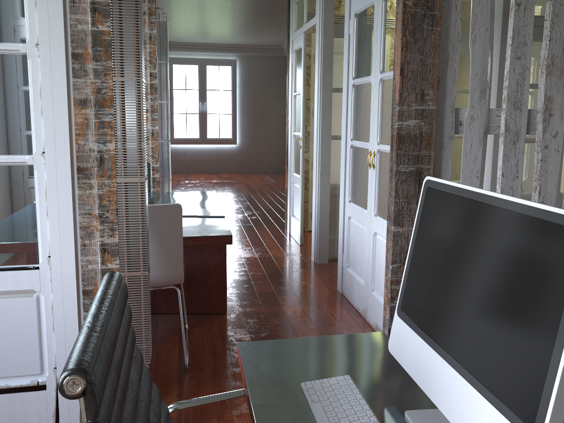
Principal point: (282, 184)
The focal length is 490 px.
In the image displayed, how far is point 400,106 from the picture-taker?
6.82 ft

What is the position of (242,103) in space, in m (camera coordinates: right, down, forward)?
(-0.95, -1.93, 11.63)

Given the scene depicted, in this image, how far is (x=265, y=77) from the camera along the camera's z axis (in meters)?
11.7

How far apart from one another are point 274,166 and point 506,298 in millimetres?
11239

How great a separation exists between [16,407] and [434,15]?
241 cm

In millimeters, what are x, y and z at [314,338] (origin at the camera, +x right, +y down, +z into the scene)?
(91, 431, 1362)

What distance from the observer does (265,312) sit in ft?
11.1

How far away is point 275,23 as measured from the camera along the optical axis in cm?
874

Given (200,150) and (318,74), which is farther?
(200,150)

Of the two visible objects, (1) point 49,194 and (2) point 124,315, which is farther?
(1) point 49,194

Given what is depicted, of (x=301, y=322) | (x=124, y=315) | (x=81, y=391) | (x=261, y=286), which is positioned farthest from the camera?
(x=261, y=286)

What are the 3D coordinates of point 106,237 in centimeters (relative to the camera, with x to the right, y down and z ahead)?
(-72, 22, 201)

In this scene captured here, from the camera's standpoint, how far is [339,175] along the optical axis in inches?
180

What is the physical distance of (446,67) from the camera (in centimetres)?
214

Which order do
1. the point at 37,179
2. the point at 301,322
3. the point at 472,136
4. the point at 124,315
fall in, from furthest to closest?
the point at 301,322
the point at 472,136
the point at 37,179
the point at 124,315

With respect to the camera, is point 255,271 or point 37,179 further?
point 255,271

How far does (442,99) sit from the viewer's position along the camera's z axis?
2.15 m

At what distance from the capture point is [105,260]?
202 cm

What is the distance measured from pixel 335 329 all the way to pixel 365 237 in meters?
0.64

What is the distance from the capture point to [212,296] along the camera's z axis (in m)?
3.33

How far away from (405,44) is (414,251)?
4.01ft

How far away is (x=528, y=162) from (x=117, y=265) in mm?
4379

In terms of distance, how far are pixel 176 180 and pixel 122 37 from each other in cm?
856
